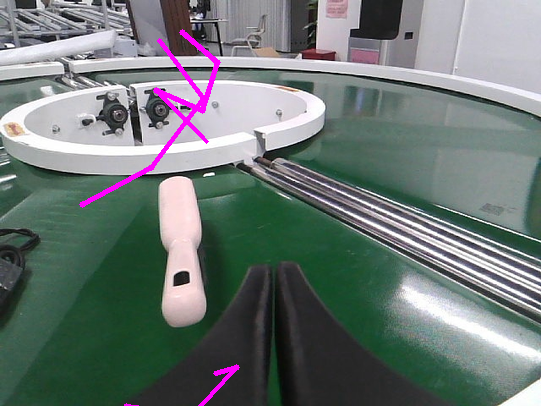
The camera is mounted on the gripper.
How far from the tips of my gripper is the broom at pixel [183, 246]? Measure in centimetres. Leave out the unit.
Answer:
22.7
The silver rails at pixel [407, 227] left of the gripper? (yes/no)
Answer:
No
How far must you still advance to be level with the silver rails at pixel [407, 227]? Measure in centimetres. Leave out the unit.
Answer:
34.1
